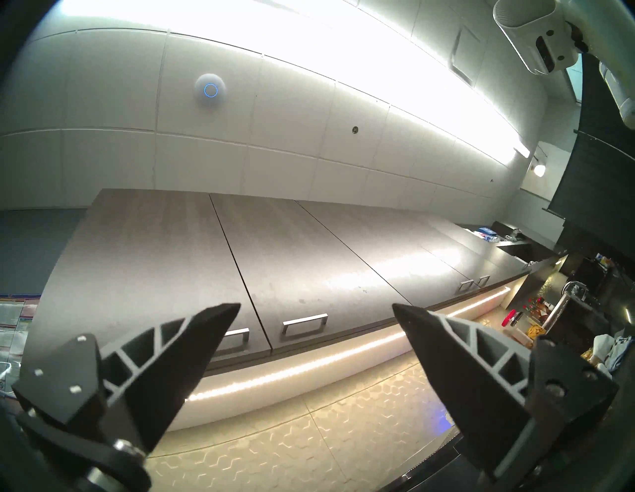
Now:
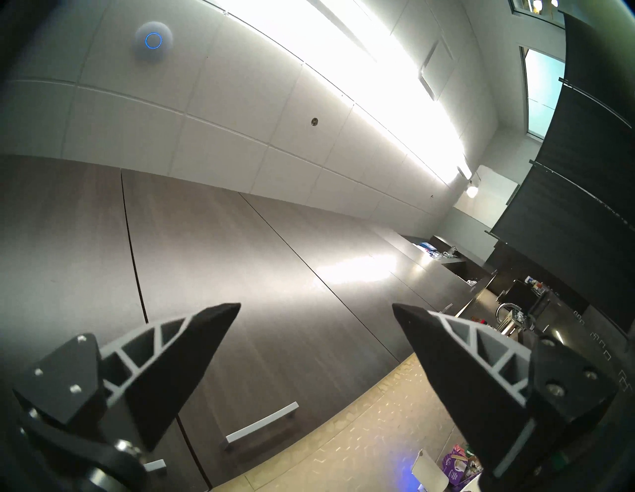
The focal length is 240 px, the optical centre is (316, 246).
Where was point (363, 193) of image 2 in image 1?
[415, 187]
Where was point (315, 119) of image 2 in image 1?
[355, 128]
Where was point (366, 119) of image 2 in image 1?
[405, 117]
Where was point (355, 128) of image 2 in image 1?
[395, 127]
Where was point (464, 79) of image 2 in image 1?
[498, 59]
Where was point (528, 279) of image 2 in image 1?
[598, 256]
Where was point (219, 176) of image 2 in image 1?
[280, 191]
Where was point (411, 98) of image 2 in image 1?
[447, 88]
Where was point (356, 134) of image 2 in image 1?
[398, 132]
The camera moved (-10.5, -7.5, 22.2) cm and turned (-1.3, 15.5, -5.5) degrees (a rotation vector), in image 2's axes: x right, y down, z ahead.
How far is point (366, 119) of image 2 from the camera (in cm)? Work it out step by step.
In image 1: (405, 117)
Lens distortion: too large to triangulate
Depth ~ 227.6 cm
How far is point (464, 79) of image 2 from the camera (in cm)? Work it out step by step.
In image 1: (498, 59)
Lens distortion: too large to triangulate
Depth ~ 292.6 cm
